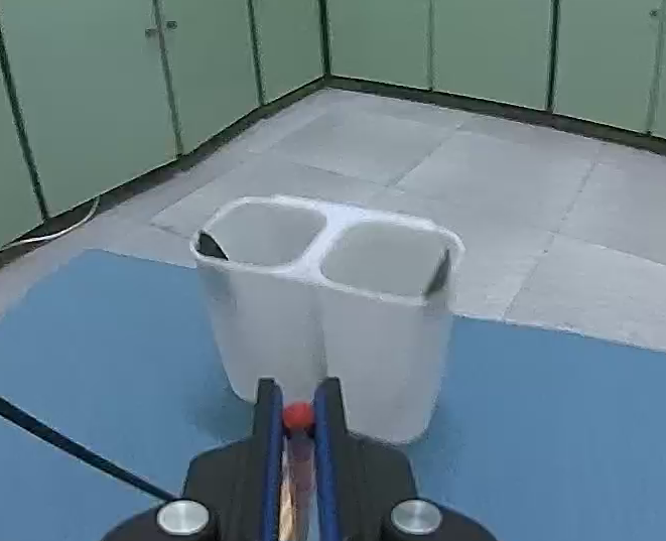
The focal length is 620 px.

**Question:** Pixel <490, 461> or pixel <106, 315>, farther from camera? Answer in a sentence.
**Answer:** Looking at pixel <490, 461> and pixel <106, 315>, the one further back is pixel <106, 315>.

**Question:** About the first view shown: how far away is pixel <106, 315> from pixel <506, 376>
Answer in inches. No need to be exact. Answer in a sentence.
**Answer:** A string stretched from pixel <506, 376> to pixel <106, 315> would measure 13 inches.

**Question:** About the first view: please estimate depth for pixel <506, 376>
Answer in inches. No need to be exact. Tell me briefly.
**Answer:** In camera coordinates, pixel <506, 376> has a depth of 17 inches.

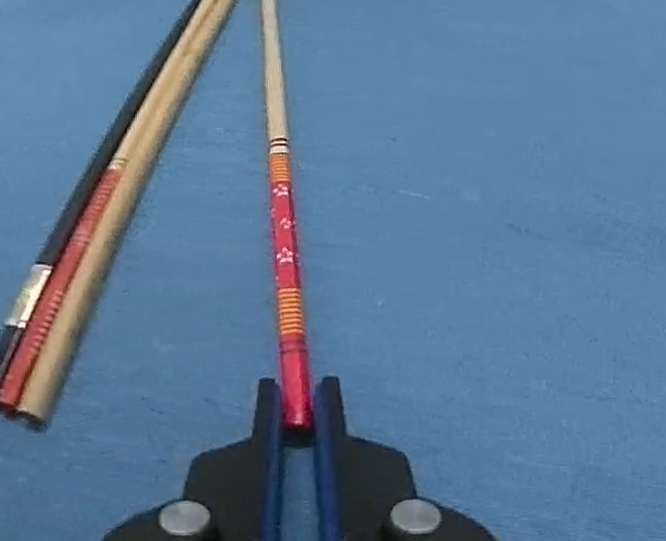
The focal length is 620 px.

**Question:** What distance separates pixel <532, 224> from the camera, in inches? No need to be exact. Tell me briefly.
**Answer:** The image puts pixel <532, 224> at a depth of 6 inches.

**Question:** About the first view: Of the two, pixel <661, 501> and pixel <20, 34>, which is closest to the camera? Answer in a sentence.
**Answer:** Comparing pixel <661, 501> and pixel <20, 34>, the smaller distance from the camera belongs to pixel <661, 501>.

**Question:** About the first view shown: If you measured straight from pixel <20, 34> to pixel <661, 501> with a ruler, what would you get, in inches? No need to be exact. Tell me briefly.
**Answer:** As the crow flies, pixel <20, 34> to pixel <661, 501> is 61 inches.

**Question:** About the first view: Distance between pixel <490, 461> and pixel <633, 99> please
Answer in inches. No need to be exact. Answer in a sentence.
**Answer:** A string stretched from pixel <490, 461> to pixel <633, 99> would measure 72 inches.

